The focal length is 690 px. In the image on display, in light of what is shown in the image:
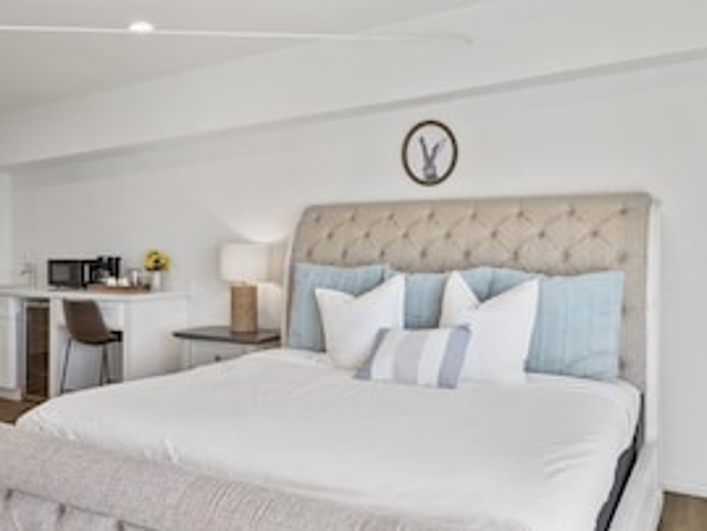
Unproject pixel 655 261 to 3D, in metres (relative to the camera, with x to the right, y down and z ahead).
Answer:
(1.35, -0.02, 3.36)

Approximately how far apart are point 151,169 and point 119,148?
297 millimetres

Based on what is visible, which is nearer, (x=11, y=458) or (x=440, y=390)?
(x=11, y=458)

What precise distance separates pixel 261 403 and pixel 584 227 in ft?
6.11

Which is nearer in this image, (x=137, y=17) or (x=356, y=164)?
(x=137, y=17)

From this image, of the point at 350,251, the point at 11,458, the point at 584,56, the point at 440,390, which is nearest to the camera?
the point at 11,458

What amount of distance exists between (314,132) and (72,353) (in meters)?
2.61

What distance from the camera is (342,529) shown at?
1542mm

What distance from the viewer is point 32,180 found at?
6016mm

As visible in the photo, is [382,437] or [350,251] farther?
[350,251]

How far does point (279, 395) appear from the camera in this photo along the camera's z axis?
102 inches

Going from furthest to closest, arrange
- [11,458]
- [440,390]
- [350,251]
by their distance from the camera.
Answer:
1. [350,251]
2. [440,390]
3. [11,458]

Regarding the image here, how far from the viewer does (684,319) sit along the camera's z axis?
11.5 ft

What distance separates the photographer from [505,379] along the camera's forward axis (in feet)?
9.54

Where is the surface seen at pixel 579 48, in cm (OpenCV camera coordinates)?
(104, -103, 338)

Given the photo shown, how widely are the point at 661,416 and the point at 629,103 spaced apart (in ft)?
4.98

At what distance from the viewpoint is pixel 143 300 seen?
187 inches

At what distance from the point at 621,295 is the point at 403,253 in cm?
111

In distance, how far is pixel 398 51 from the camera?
3.84 meters

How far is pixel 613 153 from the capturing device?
362cm

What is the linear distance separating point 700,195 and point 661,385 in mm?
917

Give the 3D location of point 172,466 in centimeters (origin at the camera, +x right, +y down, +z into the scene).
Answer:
(-52, 57, 192)

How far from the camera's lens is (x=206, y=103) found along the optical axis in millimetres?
4473
